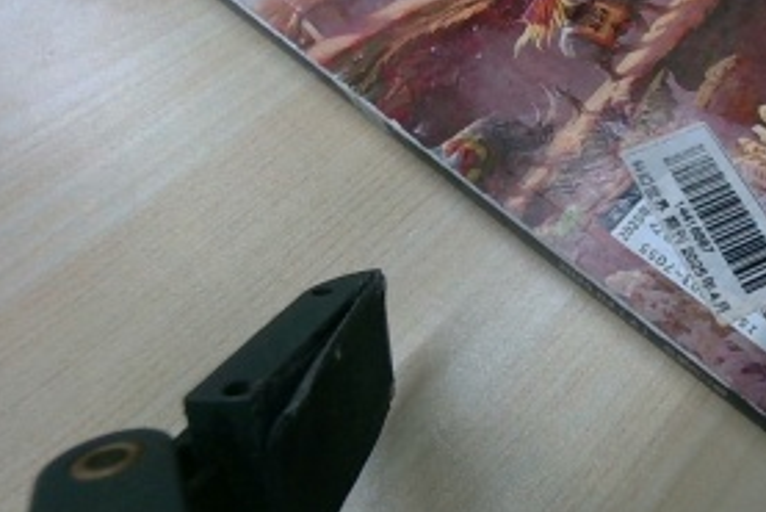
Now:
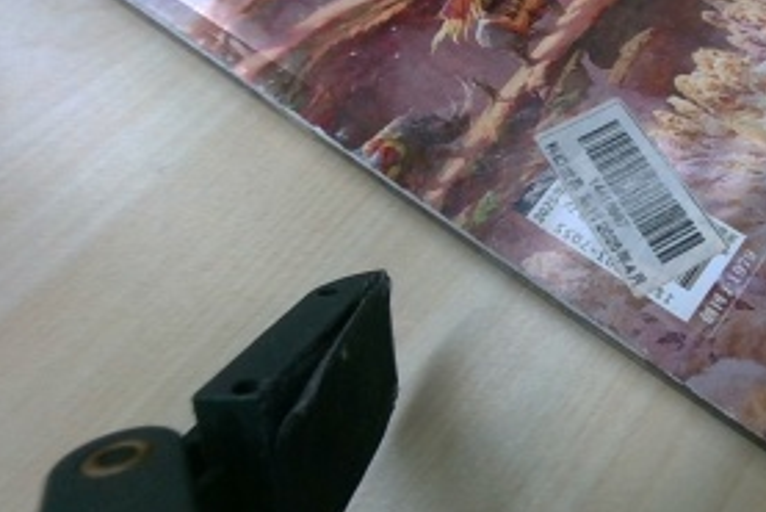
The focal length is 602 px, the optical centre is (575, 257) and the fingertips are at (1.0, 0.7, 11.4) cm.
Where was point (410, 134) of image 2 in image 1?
[491, 137]
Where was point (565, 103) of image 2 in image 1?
[650, 122]
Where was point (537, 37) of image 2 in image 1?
[622, 51]
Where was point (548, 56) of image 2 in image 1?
[633, 72]
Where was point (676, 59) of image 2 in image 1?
[760, 88]
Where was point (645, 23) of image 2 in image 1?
[730, 49]
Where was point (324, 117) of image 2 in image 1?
[401, 111]
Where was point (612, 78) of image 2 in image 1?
[697, 101]
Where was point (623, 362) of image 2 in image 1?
[698, 387]
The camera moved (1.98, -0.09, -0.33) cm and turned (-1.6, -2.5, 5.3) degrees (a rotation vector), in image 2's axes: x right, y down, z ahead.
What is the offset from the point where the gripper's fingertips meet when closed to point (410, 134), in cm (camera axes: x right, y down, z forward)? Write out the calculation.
In image 1: (491, 137)
Lens distortion: small
Without the rotation = (491, 137) rotated by (1.6, 2.5, -5.3) degrees = (506, 127)
Disparity in x = 506 - 410 = 96 px
Pixels from centre = 506 - 575 = -69 px
Depth = (focal length × move right - pixels from centre × move ahead) / disparity = (602 × 1.98 - (-69) × (-0.33)) / 96 = (1191.96 - 22.77) / 96 = 1169.19 / 96 = 12.2 cm
Right of the camera = (x - centre x) × depth / focal length = (410 - 575) × 12.2 / 602 = -3.3 cm
Down from the camera = (y - centre y) × depth / focal length = (134 - 257) × 12.2 / 602 = -2.5 cm
From the fingertips = (right, down, depth) - fingertips = (-3.3, -2.5, 12.2) - (1.0, 0.7, 11.4) = (-4.3, -3.2, 0.8) cm
Between the fingers? no
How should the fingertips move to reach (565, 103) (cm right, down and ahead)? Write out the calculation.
In image 1: (650, 122)
Lens distortion: small
Without the rotation = (650, 122) rotated by (1.6, 2.5, -5.3) degrees = (664, 96)
Disparity in x = 664 - 565 = 99 px
Pixels from centre = 664 - 575 = 89 px
Depth = (focal length × move right - pixels from centre × move ahead) / disparity = (602 × 1.98 - 89 × (-0.33)) / 99 = (1191.96 - (-29.37)) / 99 = 1221.33 / 99 = 12.3 cm
Right of the camera = (x - centre x) × depth / focal length = (565 - 575) × 12.3 / 602 = -0.2 cm
Down from the camera = (y - centre y) × depth / focal length = (103 - 257) × 12.3 / 602 = -3.1 cm
From the fingertips = (right, down, depth) - fingertips = (-0.2, -3.1, 12.3) - (1.0, 0.7, 11.4) = (-1.2, -3.8, 0.9) cm
Between the fingers? no
